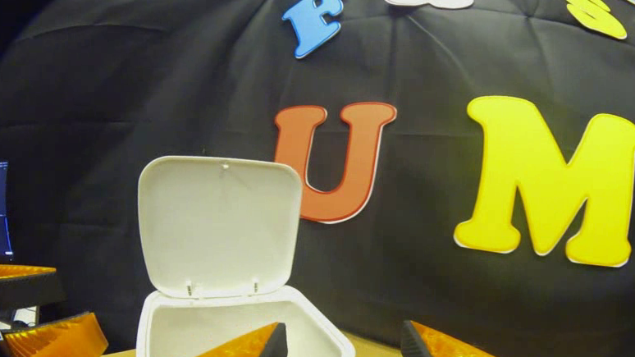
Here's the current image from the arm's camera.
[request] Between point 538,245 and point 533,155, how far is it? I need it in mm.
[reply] 189 mm
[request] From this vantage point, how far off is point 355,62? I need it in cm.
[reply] 61.9 cm
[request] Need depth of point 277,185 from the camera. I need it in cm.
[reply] 33.5 cm
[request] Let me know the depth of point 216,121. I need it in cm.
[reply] 84.6 cm
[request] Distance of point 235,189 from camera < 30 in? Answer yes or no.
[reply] yes
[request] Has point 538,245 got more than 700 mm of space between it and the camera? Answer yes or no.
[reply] no
